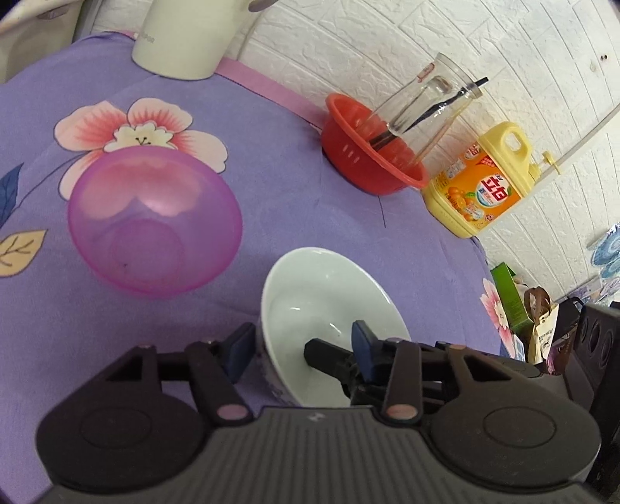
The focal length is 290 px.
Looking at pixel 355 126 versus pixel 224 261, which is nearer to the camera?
pixel 224 261

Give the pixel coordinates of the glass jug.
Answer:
[430, 100]

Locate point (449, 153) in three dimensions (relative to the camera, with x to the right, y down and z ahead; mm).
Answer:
(254, -205, 500)

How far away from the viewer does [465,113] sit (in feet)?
1.419

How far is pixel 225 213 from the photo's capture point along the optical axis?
0.531ft

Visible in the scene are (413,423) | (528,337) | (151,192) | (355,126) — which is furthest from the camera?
(528,337)

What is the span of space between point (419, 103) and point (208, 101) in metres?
0.249

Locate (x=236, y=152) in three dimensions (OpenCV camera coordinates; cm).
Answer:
(-8.1, -10.2, 26.0)

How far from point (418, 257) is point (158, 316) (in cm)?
31.6

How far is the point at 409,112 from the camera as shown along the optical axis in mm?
312

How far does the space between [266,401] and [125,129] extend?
0.240 metres

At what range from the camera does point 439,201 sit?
47.3 centimetres

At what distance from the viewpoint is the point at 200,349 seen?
0.092 m

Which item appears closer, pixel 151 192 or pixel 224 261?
pixel 224 261

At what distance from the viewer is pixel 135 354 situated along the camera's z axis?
7.9 centimetres

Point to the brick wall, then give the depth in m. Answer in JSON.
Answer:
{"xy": [503, 58], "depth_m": 0.331}

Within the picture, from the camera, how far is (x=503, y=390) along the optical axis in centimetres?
6.0

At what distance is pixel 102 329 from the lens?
0.385ft

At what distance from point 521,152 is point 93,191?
574mm
